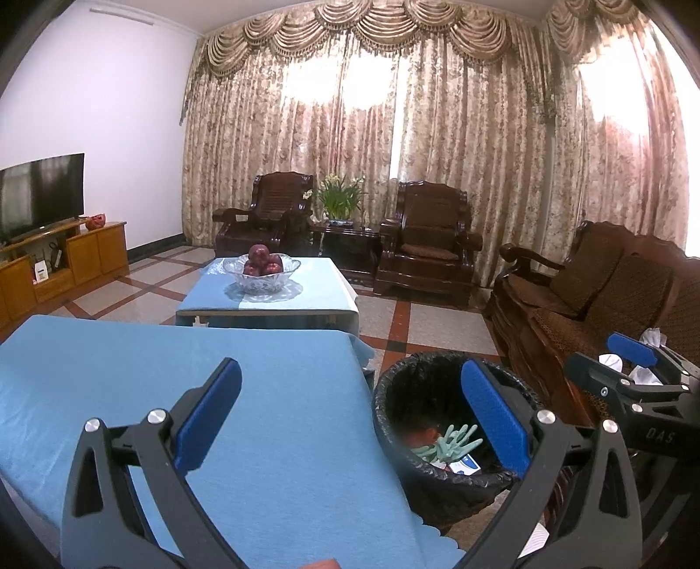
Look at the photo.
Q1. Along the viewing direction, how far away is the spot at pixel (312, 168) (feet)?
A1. 9.1 feet.

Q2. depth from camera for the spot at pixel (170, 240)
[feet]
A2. 10.8 feet.

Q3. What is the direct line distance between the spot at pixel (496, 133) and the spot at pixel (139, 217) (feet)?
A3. 14.4 feet.

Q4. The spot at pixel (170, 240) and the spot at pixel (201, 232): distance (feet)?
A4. 1.7 feet.

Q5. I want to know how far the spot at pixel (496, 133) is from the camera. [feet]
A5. 7.2 feet.

